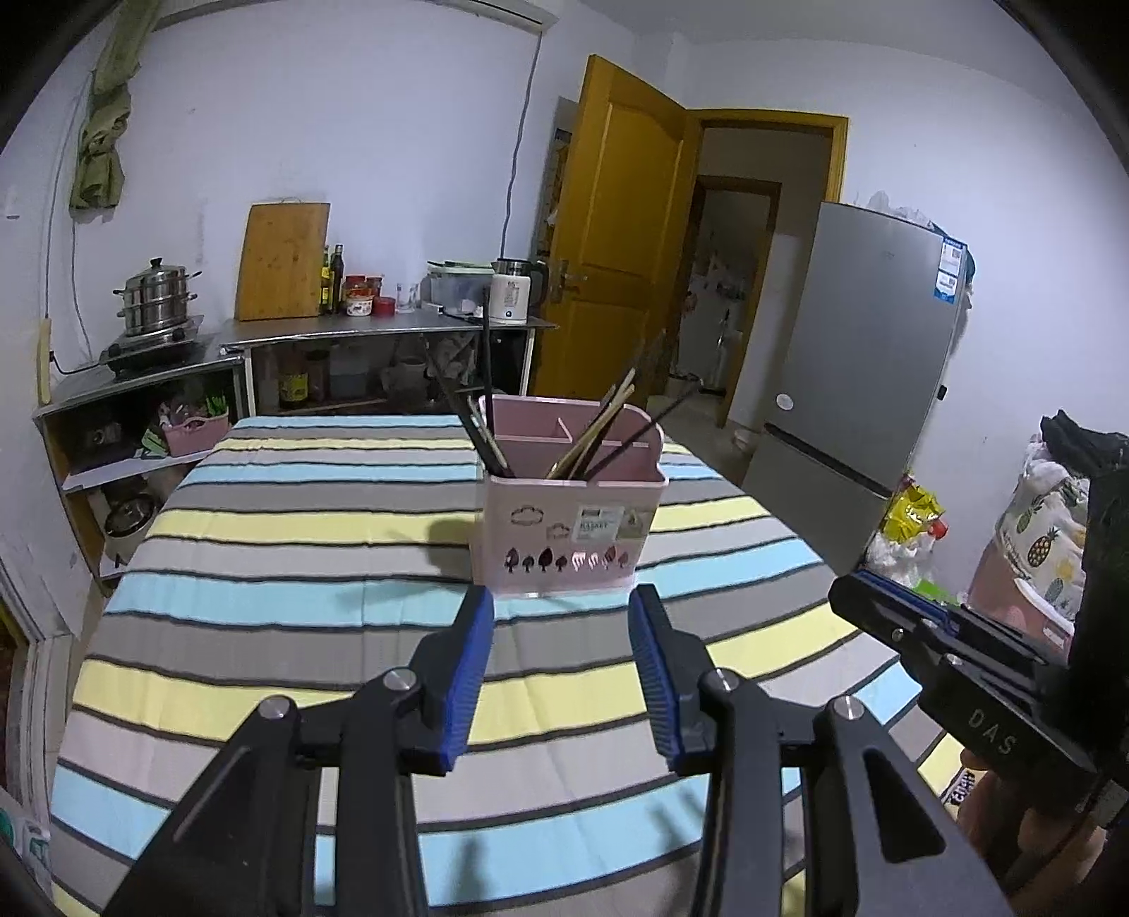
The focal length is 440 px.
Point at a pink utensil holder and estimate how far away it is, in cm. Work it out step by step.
Pixel: (542, 536)
Endpoints: (478, 490), (655, 511)
Span in the image = √((655 - 478)² + (511 - 490)²) = 178 px
Actual span ≈ 14.1 cm
Depth = focal length × actual span / span in the image = 440 × 14.1 / 178 = 34.9 cm
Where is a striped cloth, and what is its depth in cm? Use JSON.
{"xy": [300, 565], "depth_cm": 32.2}
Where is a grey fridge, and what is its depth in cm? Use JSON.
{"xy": [856, 386], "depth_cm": 100.1}
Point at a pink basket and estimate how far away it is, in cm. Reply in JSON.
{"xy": [197, 434], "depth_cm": 89.6}
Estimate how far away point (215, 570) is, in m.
0.28
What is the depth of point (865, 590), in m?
0.14
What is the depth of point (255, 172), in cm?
92.9
